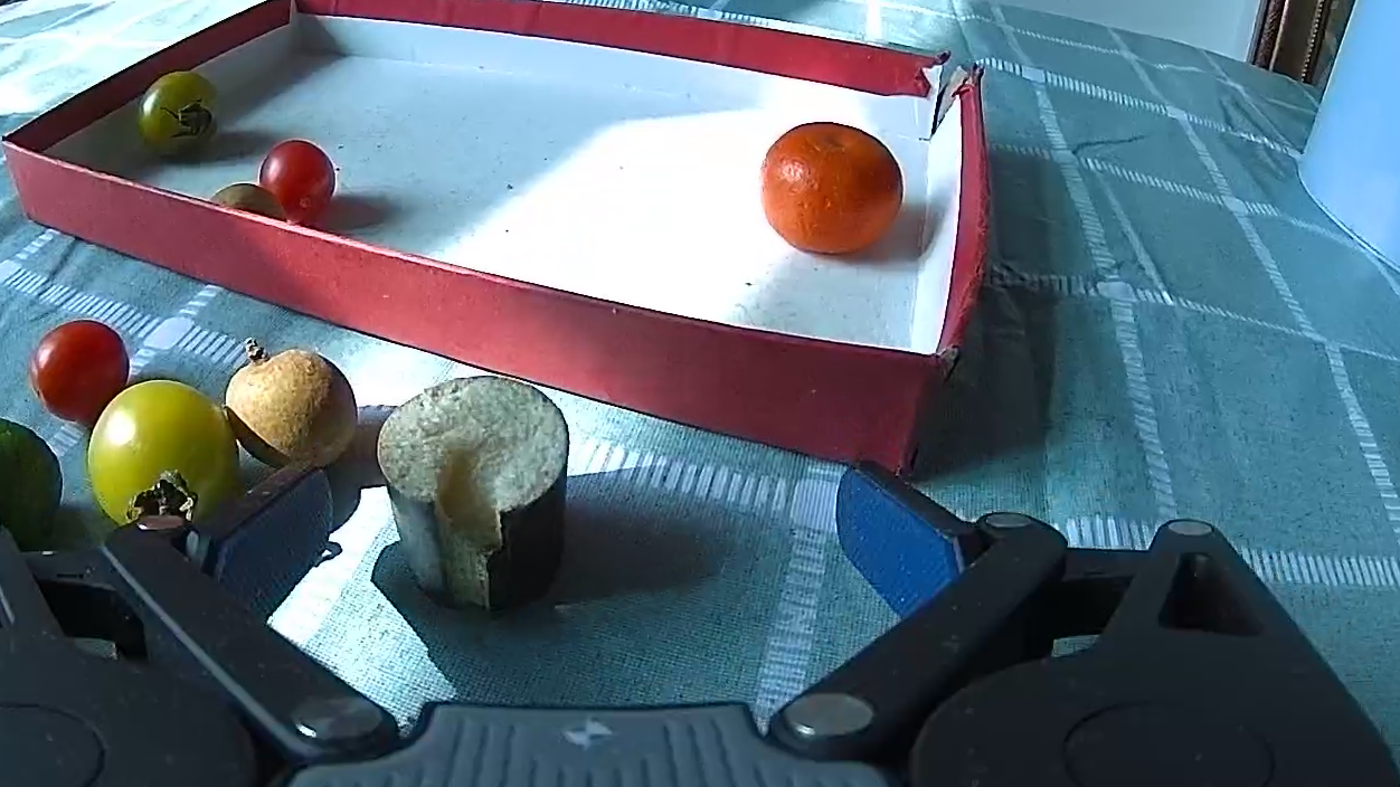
- I'd like to know the width of the orange.
- approximately 44 mm
- Can you tell how far the yellow-green tomato near <161, 449> is from the camera?
- approximately 149 mm
- What distance separates the red box from the camera?
- approximately 183 mm
